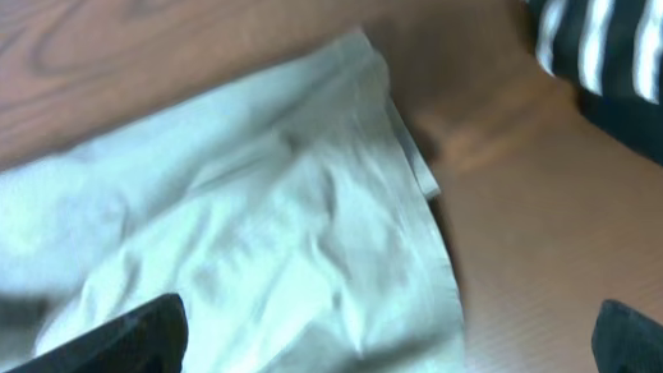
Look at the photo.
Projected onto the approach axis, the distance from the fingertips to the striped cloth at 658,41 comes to 14 centimeters.
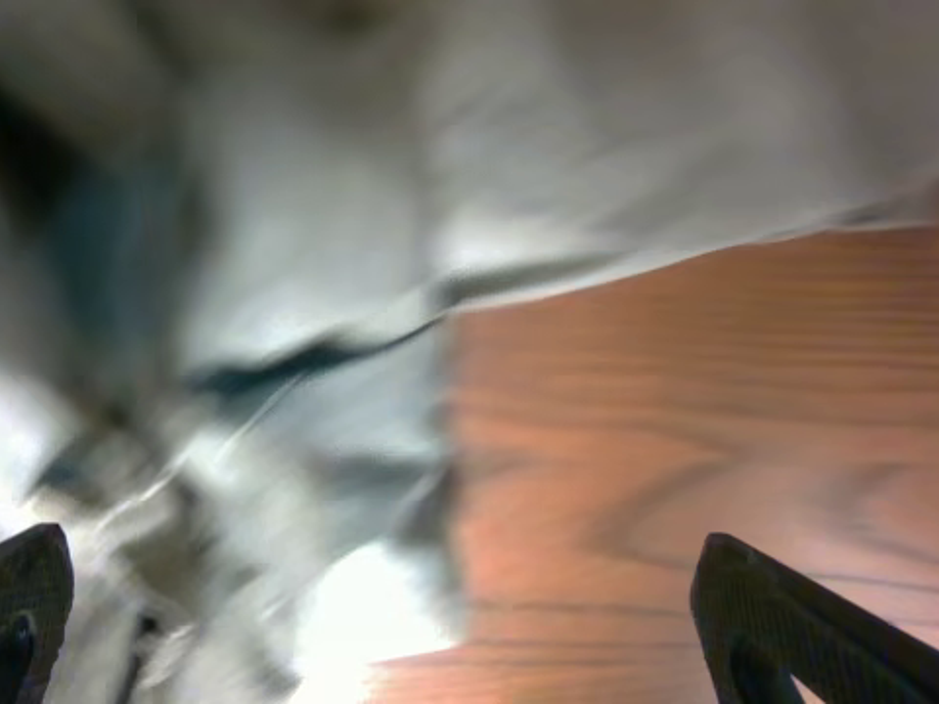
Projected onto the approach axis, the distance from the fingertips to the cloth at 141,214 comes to 11 centimeters.
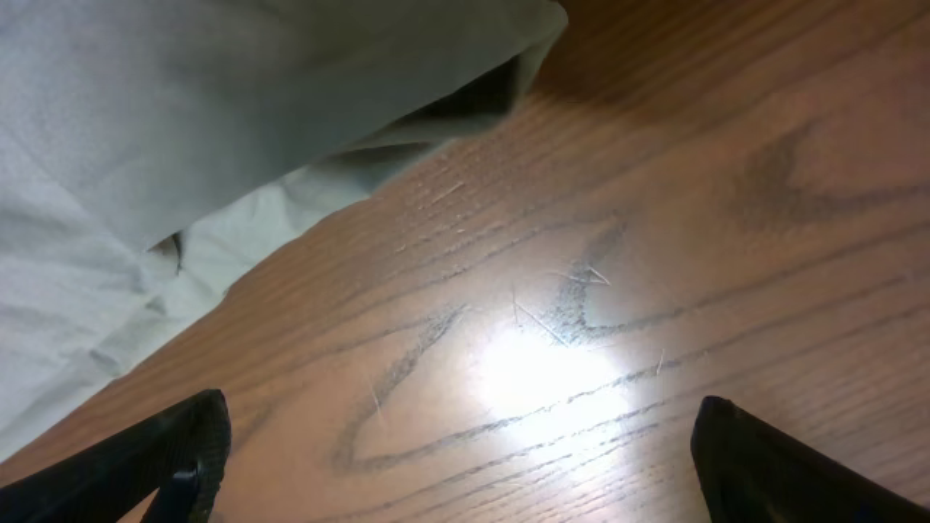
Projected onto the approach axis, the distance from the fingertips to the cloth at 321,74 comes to 7 centimeters.
